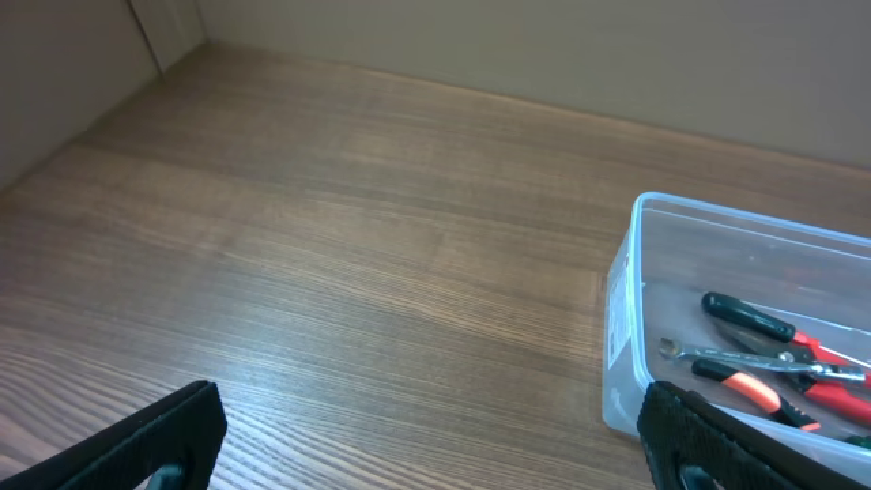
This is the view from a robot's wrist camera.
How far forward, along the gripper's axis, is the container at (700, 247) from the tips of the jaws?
28.0 cm forward.
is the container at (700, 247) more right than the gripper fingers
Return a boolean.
true
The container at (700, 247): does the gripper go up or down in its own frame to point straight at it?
Down.
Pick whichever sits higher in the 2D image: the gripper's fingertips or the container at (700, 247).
The container at (700, 247).
